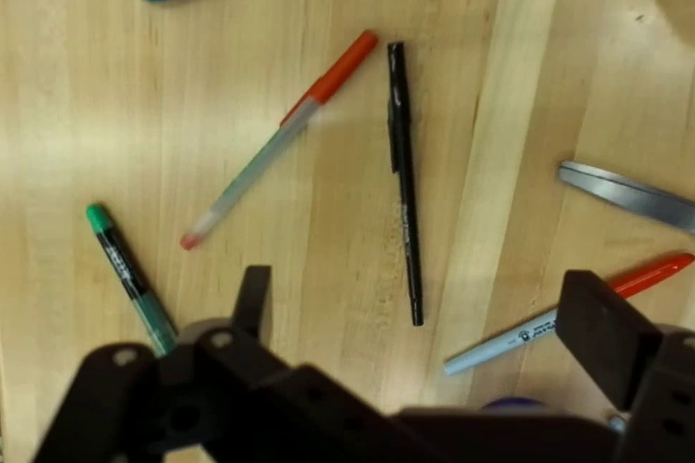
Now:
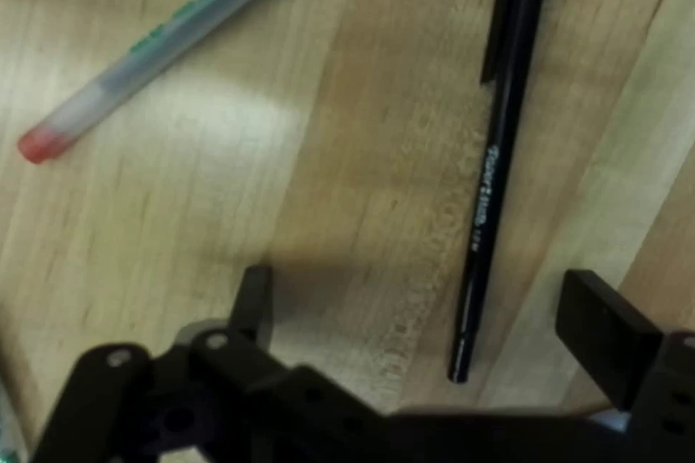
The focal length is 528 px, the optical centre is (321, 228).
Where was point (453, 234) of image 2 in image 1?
[398, 248]
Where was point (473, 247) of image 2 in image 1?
[408, 254]
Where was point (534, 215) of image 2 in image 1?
[439, 232]
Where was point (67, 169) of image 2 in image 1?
[202, 249]
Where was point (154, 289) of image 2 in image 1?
hidden
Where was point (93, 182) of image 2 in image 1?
[215, 253]
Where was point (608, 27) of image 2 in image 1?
[452, 133]
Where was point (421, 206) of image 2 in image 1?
[377, 238]
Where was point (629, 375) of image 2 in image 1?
on the gripper
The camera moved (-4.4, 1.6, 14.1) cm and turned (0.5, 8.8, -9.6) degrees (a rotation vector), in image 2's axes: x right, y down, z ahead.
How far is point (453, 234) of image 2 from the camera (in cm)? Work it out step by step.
In image 1: (398, 248)
Lens distortion: small
Corrected for the turn = (398, 248) rotated by (-0.5, -8.8, 9.6) degrees = (312, 258)
Parallax in x = 312 − 453 = -141 px
Pixels from centre = 312 − 321 = -9 px
Depth = (focal length × move right − pixels from centre × move ahead) ÷ parallax = (528 × (-4.4) − (-9) × 14.1) ÷ (-141) = (-2323.2 − (-126.9)) ÷ (-141) = -2196.3 ÷ (-141) = 15.6 cm
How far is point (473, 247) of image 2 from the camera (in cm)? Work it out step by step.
In image 1: (408, 254)
Lens distortion: small
Corrected for the turn = (408, 254) rotated by (-0.5, -8.8, 9.6) degrees = (321, 265)
Parallax in x = 321 − 473 = -152 px
Pixels from centre = 321 − 321 = 0 px
Depth = (focal length × move right − pixels from centre × move ahead) ÷ parallax = (528 × (-4.4) − 0 × 14.1) ÷ (-152) = (-2323.2 − 0) ÷ (-152) = -2323.2 ÷ (-152) = 15.3 cm
